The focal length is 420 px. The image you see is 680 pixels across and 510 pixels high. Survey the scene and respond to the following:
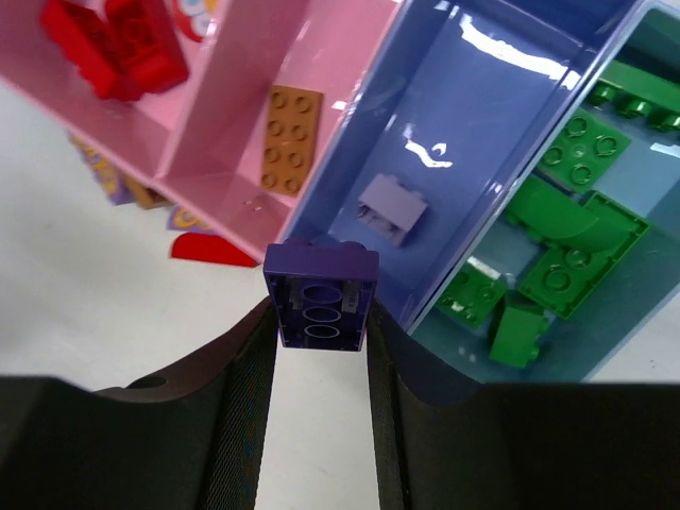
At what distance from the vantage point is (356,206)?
0.849 ft

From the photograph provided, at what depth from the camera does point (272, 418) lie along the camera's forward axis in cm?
32.6

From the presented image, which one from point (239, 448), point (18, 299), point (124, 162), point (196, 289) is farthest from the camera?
point (18, 299)

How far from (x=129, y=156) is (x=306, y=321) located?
0.15 metres

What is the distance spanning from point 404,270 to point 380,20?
0.14m

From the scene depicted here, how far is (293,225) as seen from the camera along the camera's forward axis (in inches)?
7.96

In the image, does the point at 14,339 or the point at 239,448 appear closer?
the point at 239,448

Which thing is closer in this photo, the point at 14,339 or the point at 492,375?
the point at 492,375

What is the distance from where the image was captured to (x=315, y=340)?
0.16 m

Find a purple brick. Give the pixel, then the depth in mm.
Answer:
(319, 285), 119 mm

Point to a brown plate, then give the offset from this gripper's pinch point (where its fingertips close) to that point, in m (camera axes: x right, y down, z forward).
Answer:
[285, 138], offset (-0.027, -0.091, 0.103)

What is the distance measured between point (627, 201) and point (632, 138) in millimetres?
31

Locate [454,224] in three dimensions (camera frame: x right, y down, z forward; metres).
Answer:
(0.067, -0.021, 0.244)

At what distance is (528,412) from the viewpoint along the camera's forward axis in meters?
0.03

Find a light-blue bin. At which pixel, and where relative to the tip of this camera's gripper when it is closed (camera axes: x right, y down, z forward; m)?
(611, 319), offset (0.128, 0.010, 0.036)

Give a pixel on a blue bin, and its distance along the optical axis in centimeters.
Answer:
(478, 96), 22.3 centimeters

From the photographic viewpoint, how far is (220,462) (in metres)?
0.07

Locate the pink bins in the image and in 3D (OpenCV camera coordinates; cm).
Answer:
(329, 48), at (-0.6, -12.4, 24.1)

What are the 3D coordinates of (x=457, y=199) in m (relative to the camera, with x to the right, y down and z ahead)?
(0.067, -0.036, 0.240)

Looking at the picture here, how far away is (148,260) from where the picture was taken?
325 millimetres

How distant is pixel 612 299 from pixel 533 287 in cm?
4.1

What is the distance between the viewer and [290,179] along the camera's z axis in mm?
257
